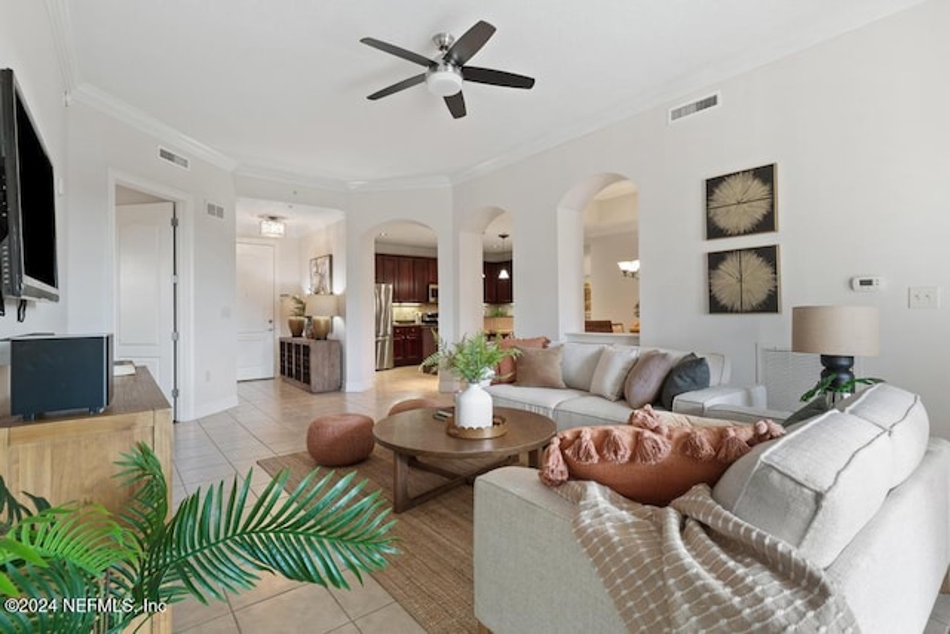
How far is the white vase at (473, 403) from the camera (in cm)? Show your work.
Opposite edges: (473, 383), (473, 429)
Actual size: about 25.8 cm
Apparent size = 429 - 383 = 46 px
Focal length: about 460 px
Distance = focal length * actual size / apparent size = 460 * 25.8 / 46 = 258.0 cm
